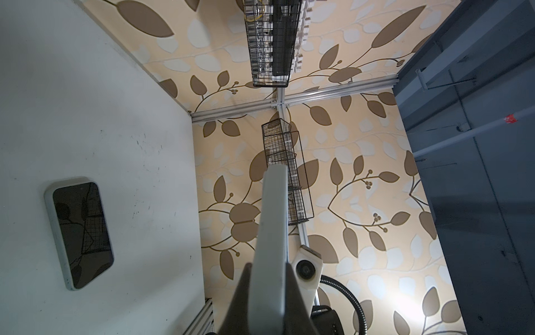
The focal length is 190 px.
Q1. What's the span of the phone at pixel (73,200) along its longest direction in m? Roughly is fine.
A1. 0.15 metres.

